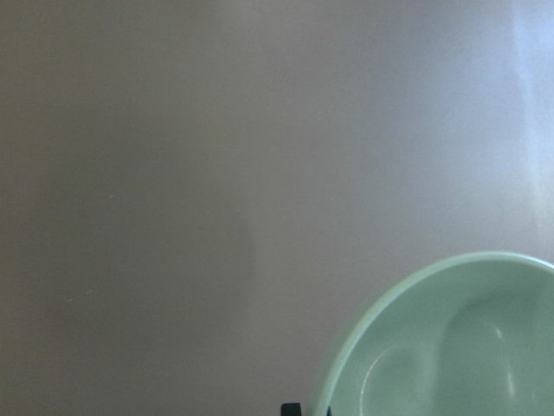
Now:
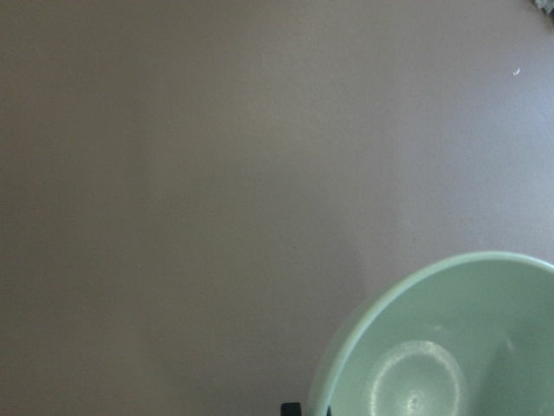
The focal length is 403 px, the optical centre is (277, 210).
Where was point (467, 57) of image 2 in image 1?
out of view
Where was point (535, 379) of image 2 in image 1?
out of view
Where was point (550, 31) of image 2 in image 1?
out of view
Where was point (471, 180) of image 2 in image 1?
out of view
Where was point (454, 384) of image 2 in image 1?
out of view
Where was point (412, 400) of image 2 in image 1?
out of view
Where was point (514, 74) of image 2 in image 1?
out of view
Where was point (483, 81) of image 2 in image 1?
out of view
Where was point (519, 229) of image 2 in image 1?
out of view
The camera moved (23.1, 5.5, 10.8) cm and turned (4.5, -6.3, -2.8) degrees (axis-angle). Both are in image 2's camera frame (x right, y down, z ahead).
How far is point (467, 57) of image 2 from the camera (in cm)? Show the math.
Match in image 1: out of view, so can't triangulate
Depth ≈ 31.4 cm
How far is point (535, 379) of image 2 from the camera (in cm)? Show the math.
Match in image 1: out of view, so can't triangulate
Depth ≈ 18.9 cm
